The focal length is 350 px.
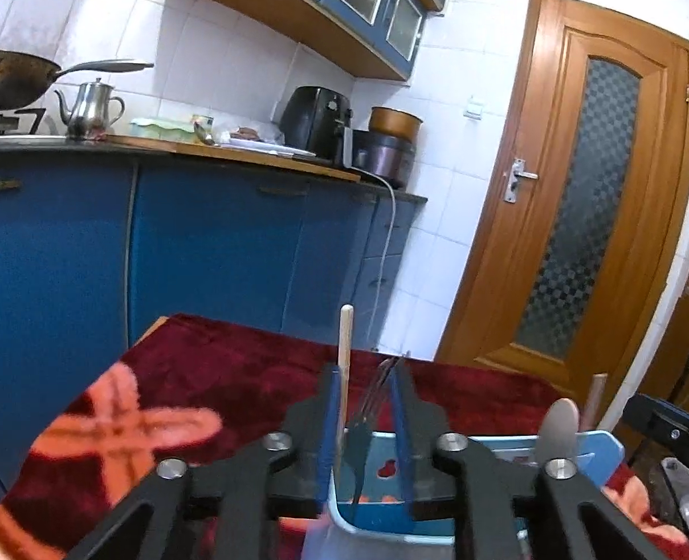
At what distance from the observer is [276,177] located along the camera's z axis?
0.766 metres

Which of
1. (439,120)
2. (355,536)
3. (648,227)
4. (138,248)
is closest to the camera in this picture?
(355,536)

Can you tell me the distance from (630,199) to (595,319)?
51.2cm

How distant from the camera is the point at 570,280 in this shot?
3.907 ft

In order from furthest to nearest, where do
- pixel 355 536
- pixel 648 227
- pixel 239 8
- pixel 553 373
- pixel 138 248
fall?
pixel 553 373, pixel 648 227, pixel 239 8, pixel 138 248, pixel 355 536

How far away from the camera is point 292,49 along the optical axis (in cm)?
120.0

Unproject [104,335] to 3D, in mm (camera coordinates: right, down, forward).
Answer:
(-437, 99, 526)

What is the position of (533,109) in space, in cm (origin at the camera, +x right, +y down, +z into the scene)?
(73.1, -67.6, 112.6)

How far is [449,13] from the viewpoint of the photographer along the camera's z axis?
128.8 cm

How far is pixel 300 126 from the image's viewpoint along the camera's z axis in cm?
110.3

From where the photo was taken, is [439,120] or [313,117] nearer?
[313,117]

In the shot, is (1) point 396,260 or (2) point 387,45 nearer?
(2) point 387,45

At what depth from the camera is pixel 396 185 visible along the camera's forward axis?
139.9 cm

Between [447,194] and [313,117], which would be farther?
[447,194]

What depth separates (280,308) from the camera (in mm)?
963

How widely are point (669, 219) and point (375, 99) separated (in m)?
1.453

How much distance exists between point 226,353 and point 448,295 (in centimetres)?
130.2

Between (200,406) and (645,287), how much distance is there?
5.012 ft

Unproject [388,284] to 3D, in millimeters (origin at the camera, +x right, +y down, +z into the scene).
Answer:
(199, 19, 1575)

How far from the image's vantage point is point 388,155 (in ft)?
4.373

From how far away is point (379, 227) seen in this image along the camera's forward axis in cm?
128.0

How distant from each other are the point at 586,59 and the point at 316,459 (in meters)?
1.628

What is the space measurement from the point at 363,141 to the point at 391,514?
136.7cm
